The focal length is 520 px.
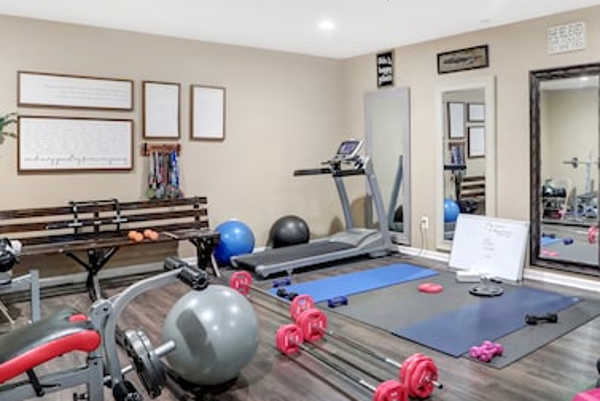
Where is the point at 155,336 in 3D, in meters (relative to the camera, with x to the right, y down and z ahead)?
(-1.02, 0.97, 3.91)

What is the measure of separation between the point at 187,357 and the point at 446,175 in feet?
13.7

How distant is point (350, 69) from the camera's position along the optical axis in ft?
23.3

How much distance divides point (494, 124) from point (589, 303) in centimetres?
202

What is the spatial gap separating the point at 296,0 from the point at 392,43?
6.95ft

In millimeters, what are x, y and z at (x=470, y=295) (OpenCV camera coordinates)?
(1516, 833, 4486)

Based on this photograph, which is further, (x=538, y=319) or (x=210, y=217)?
(x=210, y=217)

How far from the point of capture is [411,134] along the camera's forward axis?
627 cm

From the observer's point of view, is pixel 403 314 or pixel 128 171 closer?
pixel 403 314

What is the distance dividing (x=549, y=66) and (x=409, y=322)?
9.33 ft

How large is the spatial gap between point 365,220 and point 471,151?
6.29ft

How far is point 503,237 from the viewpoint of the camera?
5.10 metres

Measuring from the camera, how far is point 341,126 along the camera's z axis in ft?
23.8

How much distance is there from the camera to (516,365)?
120 inches

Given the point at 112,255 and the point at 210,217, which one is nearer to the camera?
the point at 112,255

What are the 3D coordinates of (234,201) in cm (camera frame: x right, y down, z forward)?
(-77, 0, 639)

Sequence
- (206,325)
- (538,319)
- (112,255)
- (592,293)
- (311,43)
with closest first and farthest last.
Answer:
(206,325) → (538,319) → (592,293) → (112,255) → (311,43)

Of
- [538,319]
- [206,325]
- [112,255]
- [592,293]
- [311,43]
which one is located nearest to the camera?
[206,325]

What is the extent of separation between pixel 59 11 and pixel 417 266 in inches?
172

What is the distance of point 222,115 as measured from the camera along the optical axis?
6209mm

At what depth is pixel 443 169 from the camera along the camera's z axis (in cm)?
598

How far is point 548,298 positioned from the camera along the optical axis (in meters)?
4.28

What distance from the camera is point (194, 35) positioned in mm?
5813
